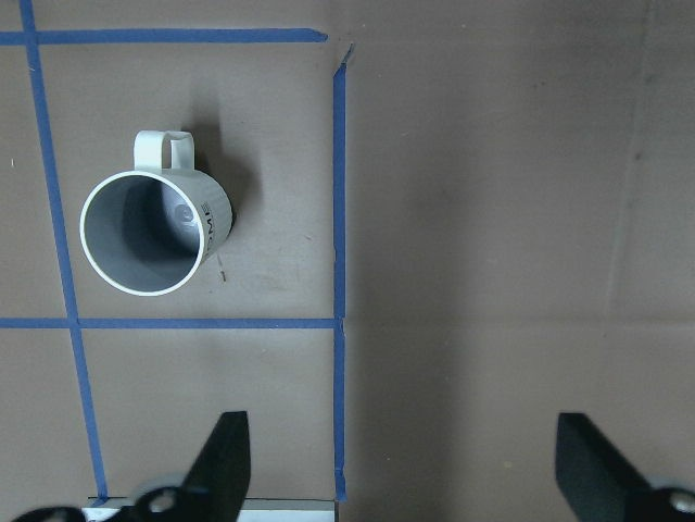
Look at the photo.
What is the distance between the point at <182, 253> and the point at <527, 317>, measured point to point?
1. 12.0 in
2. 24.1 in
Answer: 1
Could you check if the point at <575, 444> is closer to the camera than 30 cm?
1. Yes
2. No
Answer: 1
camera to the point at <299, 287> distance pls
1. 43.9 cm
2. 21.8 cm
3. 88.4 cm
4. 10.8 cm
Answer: 1
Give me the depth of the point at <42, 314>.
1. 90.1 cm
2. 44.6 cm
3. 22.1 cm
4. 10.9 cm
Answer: 2
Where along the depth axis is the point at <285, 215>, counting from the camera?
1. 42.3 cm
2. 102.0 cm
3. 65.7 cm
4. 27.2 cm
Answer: 1
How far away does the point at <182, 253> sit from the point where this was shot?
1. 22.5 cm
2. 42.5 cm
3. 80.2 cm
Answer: 2
